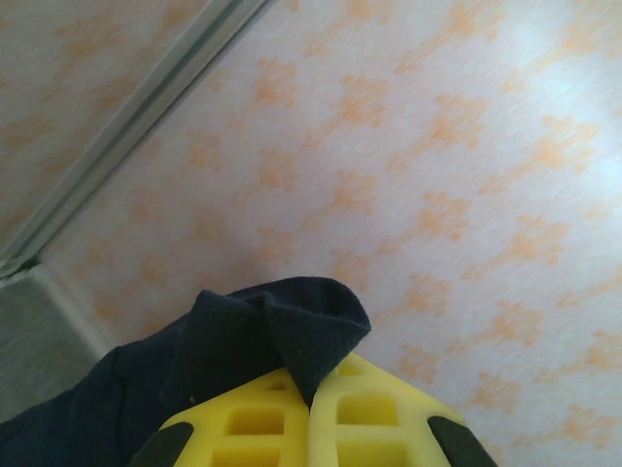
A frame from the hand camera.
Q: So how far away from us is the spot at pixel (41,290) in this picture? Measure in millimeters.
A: 570 mm
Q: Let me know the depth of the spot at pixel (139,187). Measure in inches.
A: 20.0 in
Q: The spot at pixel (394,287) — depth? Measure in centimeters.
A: 43.8 cm
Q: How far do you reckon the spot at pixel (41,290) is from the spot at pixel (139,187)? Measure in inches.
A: 9.4 in
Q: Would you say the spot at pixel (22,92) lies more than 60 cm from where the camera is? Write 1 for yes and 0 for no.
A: 0
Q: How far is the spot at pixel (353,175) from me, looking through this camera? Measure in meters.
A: 0.413 m
